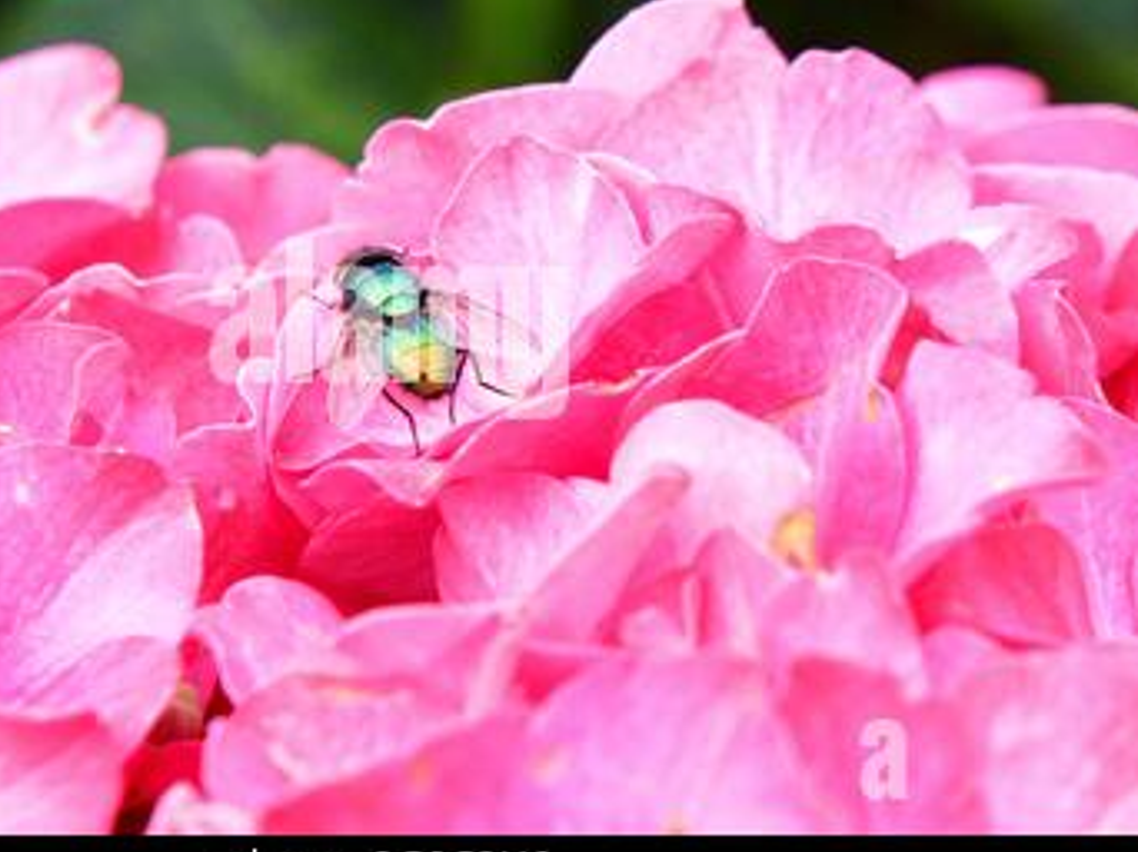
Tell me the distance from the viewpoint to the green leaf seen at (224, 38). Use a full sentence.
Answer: The green leaf seen at (224, 38) is at a depth of 46.9 cm.
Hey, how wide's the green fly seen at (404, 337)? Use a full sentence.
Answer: The breadth of the green fly seen at (404, 337) is about 0.9 cm.
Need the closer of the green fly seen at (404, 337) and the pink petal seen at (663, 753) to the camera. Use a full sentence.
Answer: Between the green fly seen at (404, 337) and the pink petal seen at (663, 753), the lens is nearest to the pink petal.
